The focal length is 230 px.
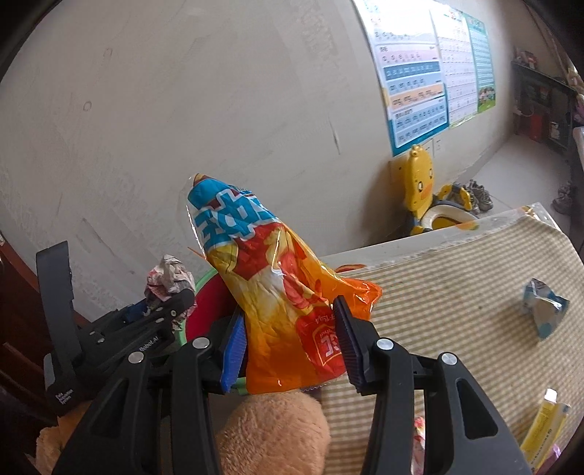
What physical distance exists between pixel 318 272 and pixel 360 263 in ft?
0.813

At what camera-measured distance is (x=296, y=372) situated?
96mm

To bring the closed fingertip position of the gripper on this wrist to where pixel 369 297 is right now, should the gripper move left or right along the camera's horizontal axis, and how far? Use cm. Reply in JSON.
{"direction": "right", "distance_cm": 4.6}

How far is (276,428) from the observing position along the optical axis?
174 millimetres

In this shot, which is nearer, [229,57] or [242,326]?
[242,326]

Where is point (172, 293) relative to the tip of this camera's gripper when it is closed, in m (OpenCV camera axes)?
(-0.116, 0.008, 0.062)

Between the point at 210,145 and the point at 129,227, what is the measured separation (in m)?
0.244

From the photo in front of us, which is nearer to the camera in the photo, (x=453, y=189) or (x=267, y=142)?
(x=267, y=142)

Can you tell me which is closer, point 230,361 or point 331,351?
point 230,361

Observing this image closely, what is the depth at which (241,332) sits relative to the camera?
0.302ft

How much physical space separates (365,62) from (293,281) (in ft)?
1.927

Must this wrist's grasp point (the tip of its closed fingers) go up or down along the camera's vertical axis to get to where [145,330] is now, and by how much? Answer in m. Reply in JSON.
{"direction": "down", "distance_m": 0.022}

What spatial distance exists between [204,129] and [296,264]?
38.1 centimetres

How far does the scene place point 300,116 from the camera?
1.413 feet

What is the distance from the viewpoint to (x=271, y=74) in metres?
0.349

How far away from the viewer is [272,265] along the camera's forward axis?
10.0cm

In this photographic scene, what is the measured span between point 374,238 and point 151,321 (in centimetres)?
76.3

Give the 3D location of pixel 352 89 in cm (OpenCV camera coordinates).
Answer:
(14.6, -38.2, 43.5)

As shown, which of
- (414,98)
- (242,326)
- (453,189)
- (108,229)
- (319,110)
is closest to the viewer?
(242,326)

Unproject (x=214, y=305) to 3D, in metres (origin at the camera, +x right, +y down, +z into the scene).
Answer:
(-0.157, 0.118, 0.421)

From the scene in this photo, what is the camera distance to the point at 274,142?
0.442 meters

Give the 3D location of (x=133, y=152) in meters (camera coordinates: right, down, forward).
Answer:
(-0.297, -0.176, 0.316)

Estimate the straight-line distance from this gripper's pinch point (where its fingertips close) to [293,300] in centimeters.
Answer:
3.1

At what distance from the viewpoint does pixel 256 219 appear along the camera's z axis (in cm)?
10.7

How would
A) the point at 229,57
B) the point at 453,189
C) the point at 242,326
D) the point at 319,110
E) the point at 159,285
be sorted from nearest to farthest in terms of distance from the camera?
the point at 242,326 < the point at 159,285 < the point at 229,57 < the point at 319,110 < the point at 453,189

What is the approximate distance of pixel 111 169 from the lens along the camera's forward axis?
30.7 centimetres

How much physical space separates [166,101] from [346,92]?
1.303ft
